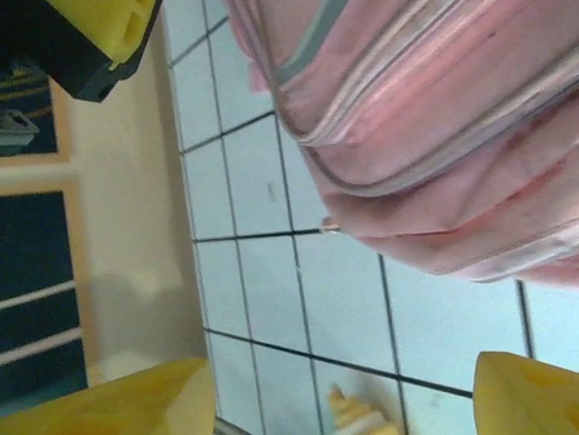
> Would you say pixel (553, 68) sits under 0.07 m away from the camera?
no
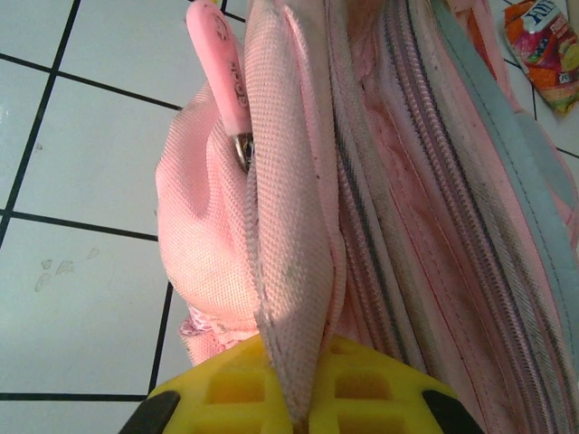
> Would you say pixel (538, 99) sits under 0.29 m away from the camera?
no
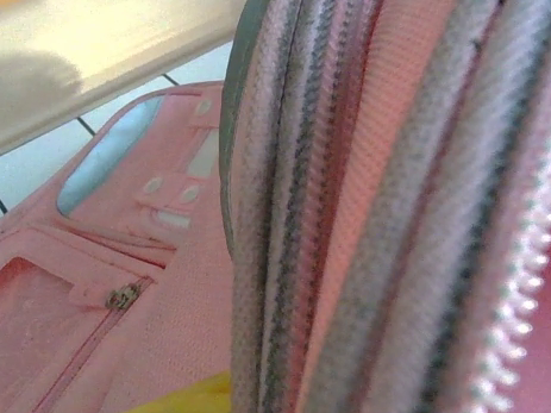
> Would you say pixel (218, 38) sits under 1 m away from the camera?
yes
